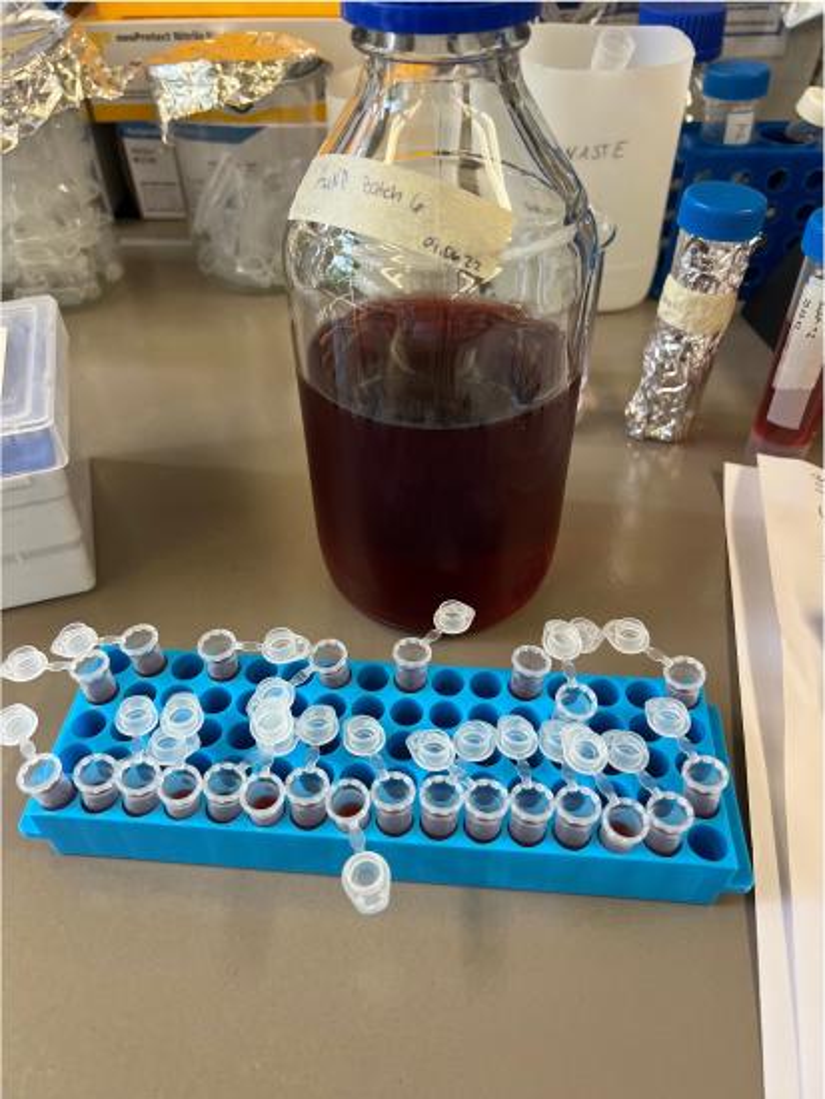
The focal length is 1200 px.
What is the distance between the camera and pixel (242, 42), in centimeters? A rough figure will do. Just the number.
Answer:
58
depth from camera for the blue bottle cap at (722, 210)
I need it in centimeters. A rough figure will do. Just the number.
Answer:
45
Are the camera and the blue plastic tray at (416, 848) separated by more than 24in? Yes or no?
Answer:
No.
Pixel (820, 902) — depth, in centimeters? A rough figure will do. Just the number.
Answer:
36
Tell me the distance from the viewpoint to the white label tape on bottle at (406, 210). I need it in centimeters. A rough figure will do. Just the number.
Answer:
36
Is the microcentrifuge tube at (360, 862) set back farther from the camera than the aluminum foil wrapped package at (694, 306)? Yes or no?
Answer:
No.
